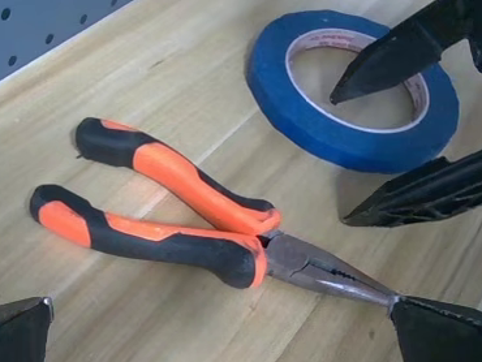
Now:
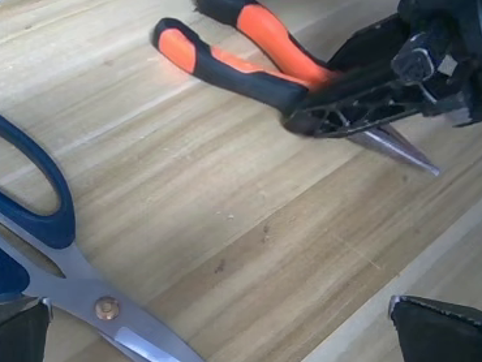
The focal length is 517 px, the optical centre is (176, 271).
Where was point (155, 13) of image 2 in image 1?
[26, 174]
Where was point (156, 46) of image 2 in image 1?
[36, 219]
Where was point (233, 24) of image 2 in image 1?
[129, 166]
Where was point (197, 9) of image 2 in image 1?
[81, 155]
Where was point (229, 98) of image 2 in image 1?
[141, 272]
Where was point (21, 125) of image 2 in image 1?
out of view
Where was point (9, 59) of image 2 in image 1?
out of view
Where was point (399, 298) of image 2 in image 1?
on the gripper
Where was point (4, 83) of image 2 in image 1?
out of view
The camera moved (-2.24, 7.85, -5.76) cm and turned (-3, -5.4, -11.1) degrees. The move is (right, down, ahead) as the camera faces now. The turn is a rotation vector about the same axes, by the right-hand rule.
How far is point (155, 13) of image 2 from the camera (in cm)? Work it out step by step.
Same point in image 1: (26, 174)
Lens distortion: small
Without the rotation = (26, 174) rotated by (3, 5.4, 11.1) degrees = (99, 126)
Parallax in y = 126 - 13 = 113 px
Pixels from centre = 126 - 271 = -145 px
Depth = (focal length * move down - pixels from centre * move ahead) / parallax = (517 * 7.85 - (-145) * (-5.76)) / 113 = (4058.45 - 835.2) / 113 = 3223.25 / 113 = 28.5 cm
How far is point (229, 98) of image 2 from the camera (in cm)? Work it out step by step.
Same point in image 1: (141, 272)
Lens distortion: small
Without the rotation = (141, 272) rotated by (3, 5.4, 11.1) degrees = (193, 243)
Parallax in y = 243 - 98 = 145 px
Pixels from centre = 243 - 271 = -28 px
Depth = (focal length * move down - pixels from centre * move ahead) / parallax = (517 * 7.85 - (-28) * (-5.76)) / 145 = (4058.45 - 161.28) / 145 = 3897.17 / 145 = 26.9 cm
